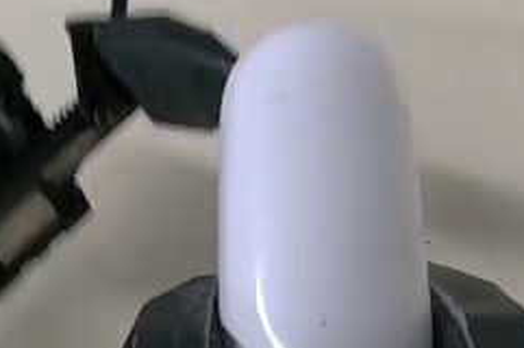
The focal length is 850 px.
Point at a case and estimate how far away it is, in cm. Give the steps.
Pixel: (325, 231)
Edges: (218, 280), (424, 261)
Size in the image = √((424 − 218)² + (280 − 261)²) = 207 px
Actual size ≈ 2.0 cm
Depth = focal length × actual size / size in the image = 850 × 2.0 / 207 = 8.2 cm
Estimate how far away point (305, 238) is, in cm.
8.1
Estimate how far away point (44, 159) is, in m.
0.224
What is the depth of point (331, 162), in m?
0.086
